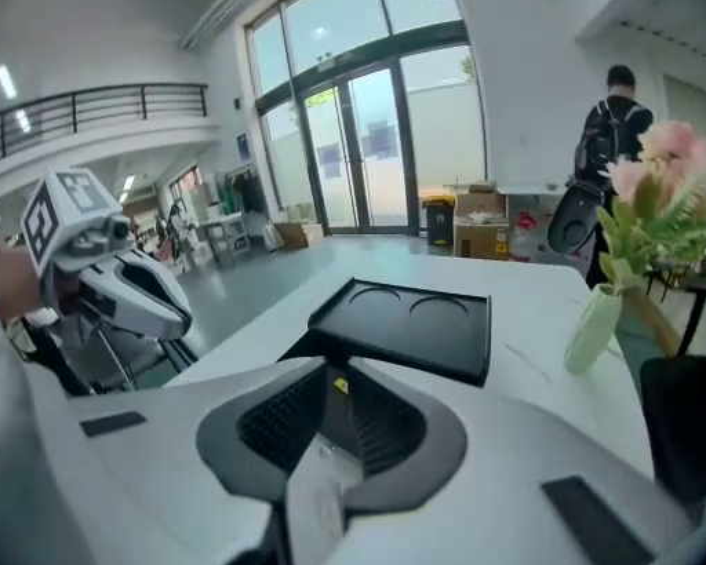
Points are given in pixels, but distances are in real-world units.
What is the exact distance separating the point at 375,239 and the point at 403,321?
2.90 meters

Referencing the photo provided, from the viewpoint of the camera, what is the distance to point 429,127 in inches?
85.08

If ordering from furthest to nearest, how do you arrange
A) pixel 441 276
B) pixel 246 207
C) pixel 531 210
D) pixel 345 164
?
pixel 246 207, pixel 345 164, pixel 531 210, pixel 441 276

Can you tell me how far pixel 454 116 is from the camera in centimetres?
195.9

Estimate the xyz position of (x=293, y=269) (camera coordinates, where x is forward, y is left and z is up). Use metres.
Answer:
(2.624, 0.776, 0.163)

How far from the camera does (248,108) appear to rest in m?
2.66

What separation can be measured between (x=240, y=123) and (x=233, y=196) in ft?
4.56

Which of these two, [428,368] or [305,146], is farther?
[305,146]

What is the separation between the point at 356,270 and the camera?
2.001 ft

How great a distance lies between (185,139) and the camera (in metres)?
2.62

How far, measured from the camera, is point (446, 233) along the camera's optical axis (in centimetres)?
241.9

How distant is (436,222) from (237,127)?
12.390 feet

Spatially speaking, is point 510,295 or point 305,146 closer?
point 510,295

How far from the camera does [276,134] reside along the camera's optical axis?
3.02 m

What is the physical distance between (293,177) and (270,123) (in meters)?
1.12

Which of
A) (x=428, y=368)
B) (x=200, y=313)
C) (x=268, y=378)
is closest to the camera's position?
(x=268, y=378)

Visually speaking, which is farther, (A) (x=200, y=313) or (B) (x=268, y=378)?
(A) (x=200, y=313)

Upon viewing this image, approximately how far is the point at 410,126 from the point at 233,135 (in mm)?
3182

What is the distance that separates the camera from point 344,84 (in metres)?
2.22

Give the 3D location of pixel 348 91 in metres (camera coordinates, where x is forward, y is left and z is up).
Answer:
(2.265, 0.033, 2.713)

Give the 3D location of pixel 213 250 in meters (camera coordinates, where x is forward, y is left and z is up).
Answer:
(3.310, 2.553, 0.546)

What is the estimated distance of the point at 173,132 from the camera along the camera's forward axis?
2376mm

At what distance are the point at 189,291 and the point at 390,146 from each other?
352.0 cm
